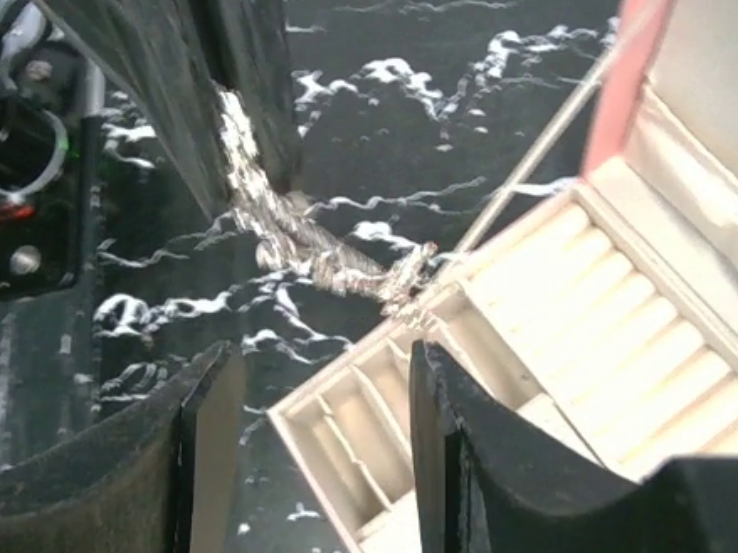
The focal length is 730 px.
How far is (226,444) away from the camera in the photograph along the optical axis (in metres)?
0.128

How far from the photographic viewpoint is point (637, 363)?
295mm

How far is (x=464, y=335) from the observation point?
0.316m

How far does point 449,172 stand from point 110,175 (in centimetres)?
23.4

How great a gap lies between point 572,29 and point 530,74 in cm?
3.7

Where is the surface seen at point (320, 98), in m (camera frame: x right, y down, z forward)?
(-0.031, -0.113, 0.461)

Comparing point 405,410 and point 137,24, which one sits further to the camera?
point 405,410

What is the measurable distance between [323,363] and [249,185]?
0.930ft

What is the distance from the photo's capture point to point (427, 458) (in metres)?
0.117

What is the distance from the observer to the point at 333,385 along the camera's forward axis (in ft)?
1.051

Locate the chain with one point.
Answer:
(295, 222)

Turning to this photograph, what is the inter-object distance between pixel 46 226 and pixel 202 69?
416 mm

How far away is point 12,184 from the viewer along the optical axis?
0.481m

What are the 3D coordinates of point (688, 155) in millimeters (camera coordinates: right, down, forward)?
(116, -44, 264)

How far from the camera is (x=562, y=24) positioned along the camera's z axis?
0.427 metres

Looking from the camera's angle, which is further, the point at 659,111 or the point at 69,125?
the point at 69,125

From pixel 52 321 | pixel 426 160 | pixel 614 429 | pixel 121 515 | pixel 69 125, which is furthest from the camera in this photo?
pixel 69 125

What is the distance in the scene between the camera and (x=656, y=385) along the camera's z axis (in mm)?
291
